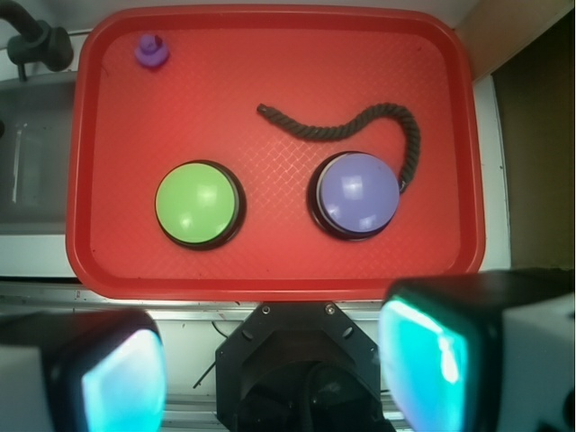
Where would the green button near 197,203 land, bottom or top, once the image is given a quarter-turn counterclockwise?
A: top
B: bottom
B: bottom
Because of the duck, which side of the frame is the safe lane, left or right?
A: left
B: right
B: right
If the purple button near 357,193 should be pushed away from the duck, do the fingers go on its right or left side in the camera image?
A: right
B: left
B: left
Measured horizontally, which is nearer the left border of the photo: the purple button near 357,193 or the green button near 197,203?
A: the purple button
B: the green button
B: the green button
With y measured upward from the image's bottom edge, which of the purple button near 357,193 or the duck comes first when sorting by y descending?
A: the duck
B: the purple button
A: the duck
